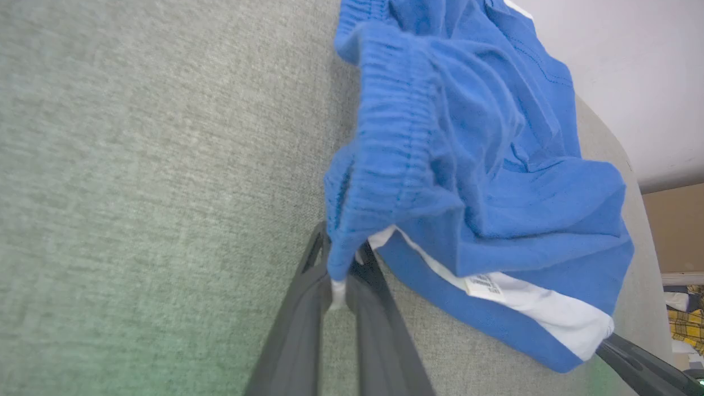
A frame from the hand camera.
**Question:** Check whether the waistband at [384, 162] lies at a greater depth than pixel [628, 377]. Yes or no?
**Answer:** no

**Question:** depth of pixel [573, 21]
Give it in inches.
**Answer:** The estimated depth of pixel [573, 21] from the camera is 17.1 in.

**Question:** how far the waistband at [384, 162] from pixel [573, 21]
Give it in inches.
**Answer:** Taking depth into account, the waistband at [384, 162] and pixel [573, 21] are 23.3 in apart.

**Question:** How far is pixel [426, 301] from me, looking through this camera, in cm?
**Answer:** Pixel [426, 301] appears at a camera distance of 13.4 cm.

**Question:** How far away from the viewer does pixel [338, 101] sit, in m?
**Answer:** In this image, the depth of pixel [338, 101] is roughly 0.126 m.

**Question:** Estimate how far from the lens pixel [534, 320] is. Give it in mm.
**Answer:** Pixel [534, 320] has a depth from the camera of 157 mm.

